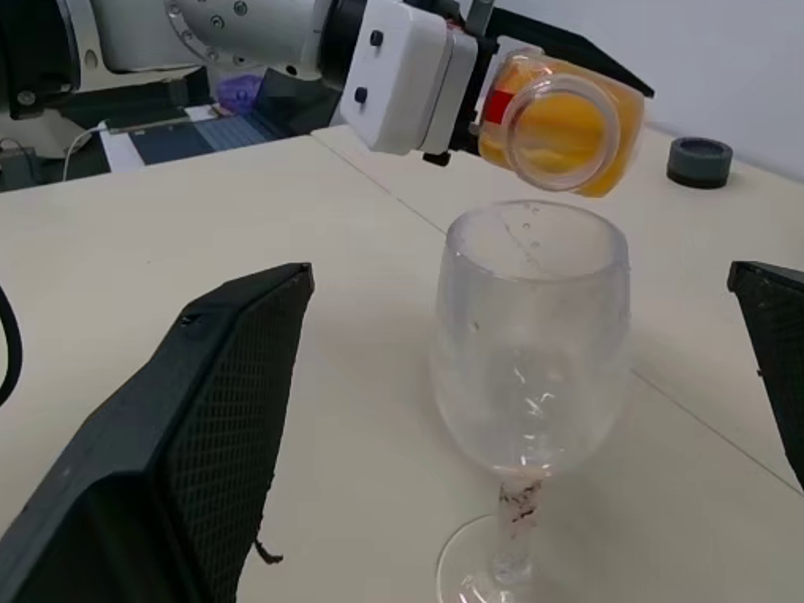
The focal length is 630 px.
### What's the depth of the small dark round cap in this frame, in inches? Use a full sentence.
Relative to the camera, the small dark round cap sits at a depth of 25.3 inches.

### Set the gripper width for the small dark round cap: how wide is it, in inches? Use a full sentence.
A grasp on the small dark round cap requires a jaw opening of about 2.5 inches.

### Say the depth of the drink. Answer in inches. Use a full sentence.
The range from the camera to the drink is 8.7 inches.

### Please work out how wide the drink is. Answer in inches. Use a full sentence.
Side to side, the width of the drink is about 2.2 inches.

